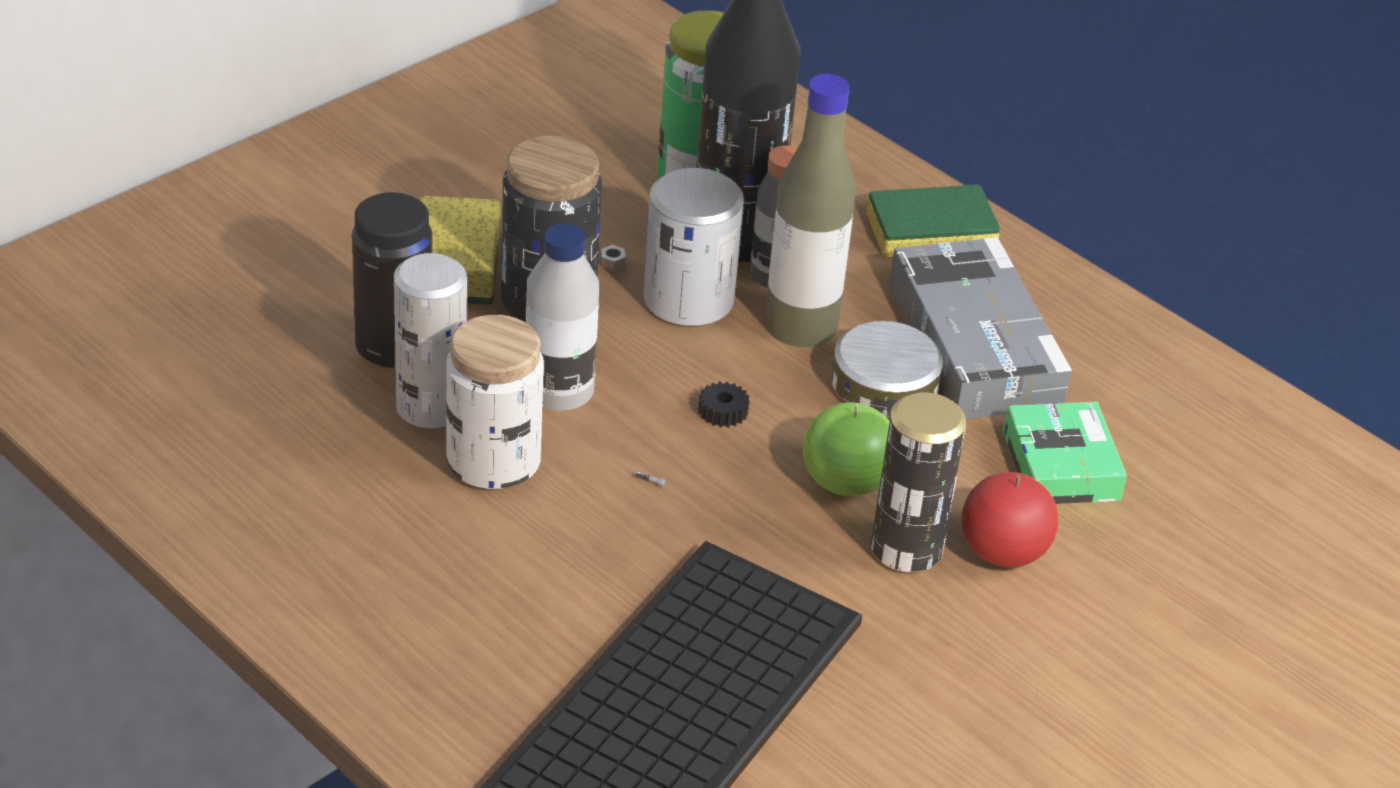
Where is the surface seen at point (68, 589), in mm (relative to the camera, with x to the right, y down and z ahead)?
(-588, 182, 2311)

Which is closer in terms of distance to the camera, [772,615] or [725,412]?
[772,615]

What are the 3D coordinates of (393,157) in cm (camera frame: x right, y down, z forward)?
(-26.6, -20.5, 215.4)

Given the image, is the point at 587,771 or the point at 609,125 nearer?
the point at 587,771

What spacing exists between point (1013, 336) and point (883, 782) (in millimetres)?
449

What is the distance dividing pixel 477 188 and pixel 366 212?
266 mm

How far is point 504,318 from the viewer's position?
180.9 centimetres

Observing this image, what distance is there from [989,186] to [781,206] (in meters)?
1.846

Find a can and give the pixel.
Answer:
(426,334)

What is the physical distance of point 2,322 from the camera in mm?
1951

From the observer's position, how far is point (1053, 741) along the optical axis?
168.9 cm

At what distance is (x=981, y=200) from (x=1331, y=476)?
394mm

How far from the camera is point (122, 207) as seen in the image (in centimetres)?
207.4

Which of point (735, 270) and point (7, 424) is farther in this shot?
point (735, 270)

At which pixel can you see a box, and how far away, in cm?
(1066,451), 187.7 cm

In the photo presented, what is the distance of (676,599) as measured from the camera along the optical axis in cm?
174.5

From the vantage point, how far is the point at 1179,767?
1.679 meters

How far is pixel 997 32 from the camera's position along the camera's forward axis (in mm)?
4057

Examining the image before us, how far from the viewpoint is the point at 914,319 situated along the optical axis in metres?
2.006
